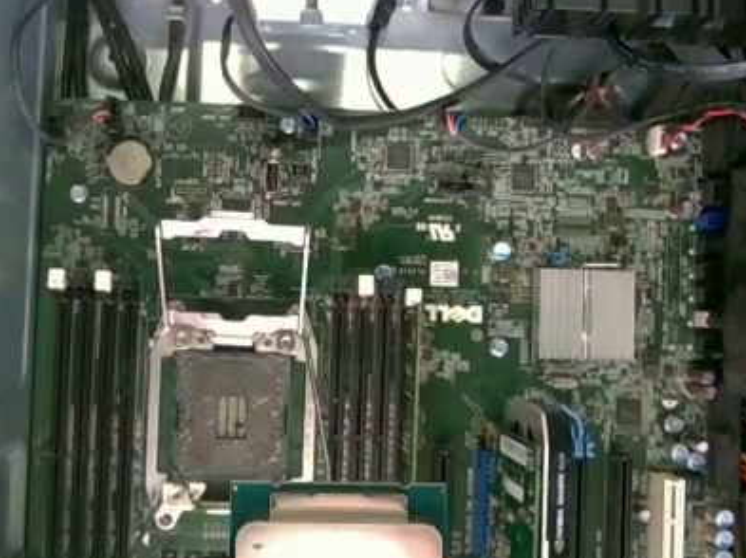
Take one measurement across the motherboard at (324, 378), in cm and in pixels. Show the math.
Physical size ≈ 30.7 cm
Endpoints: (34, 366), (715, 395)
Size in the image = √((715 − 34)² + (395 − 366)²) = 682 px
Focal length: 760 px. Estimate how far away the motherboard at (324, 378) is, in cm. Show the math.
Distance = focal length × physical size / size in the image = 760 × 30.7 / 682 = 34.2 cm
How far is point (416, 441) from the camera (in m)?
0.342
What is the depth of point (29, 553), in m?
0.337
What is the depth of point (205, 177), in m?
0.346
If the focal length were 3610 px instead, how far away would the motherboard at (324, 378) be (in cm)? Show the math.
Distance = focal length × physical size / size in the image = 3610 × 30.7 / 682 = 162.5 cm
